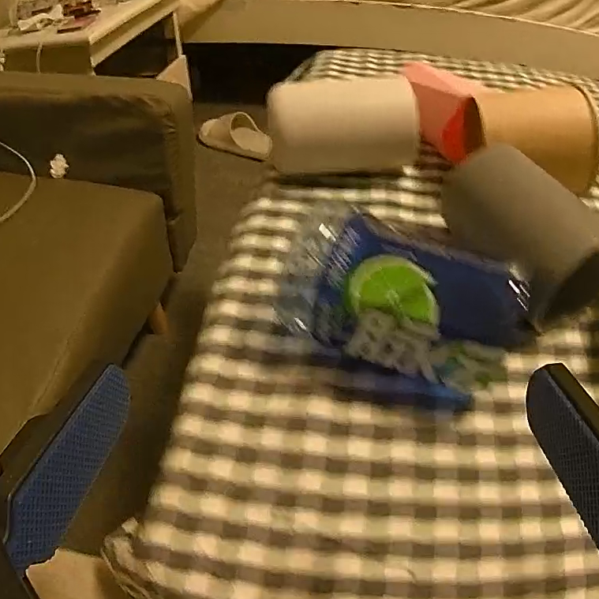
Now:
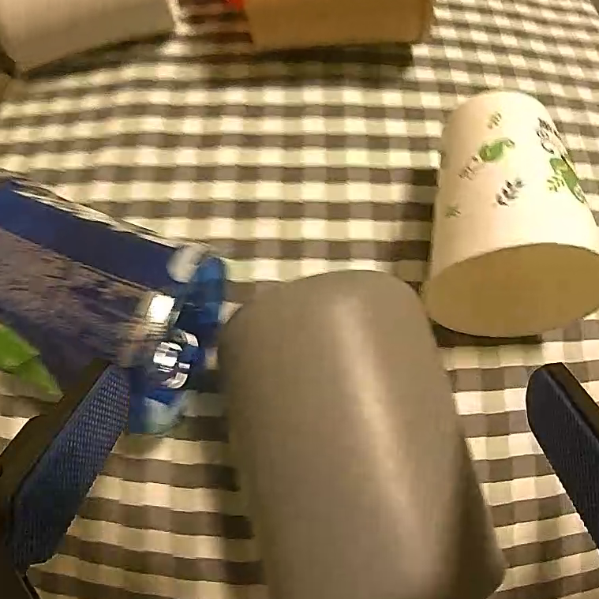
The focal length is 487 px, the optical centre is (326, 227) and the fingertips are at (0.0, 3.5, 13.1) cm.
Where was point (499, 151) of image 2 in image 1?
out of view
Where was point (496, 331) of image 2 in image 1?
out of view
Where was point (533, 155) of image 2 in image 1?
out of view
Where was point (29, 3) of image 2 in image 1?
[314, 121]
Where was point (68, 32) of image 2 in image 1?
[333, 151]
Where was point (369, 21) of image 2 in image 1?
[559, 174]
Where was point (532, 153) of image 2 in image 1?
out of view
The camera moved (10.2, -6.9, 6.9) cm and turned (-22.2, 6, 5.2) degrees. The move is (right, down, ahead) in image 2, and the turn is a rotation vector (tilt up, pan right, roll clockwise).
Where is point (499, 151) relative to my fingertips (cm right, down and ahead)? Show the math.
Same point in image 1: out of view, so can't triangulate
Depth by eye ≈ 16.3 cm
Right of the camera ≈ 6.1 cm
Down from the camera ≈ -2.7 cm
From the fingertips = (right, down, depth) - fingertips = (6.1, -2.7, 16.3) - (0.0, 3.5, 13.1) = (6.1, -6.2, 3.2) cm
Between the fingers? no
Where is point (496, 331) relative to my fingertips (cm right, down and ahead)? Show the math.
Same point in image 1: out of view, so can't triangulate
Depth by eye ≈ 18.3 cm
Right of the camera ≈ 6.8 cm
Down from the camera ≈ 4.2 cm
From the fingertips = (right, down, depth) - fingertips = (6.8, 4.2, 18.3) - (0.0, 3.5, 13.1) = (6.8, 0.7, 5.2) cm
Between the fingers? no
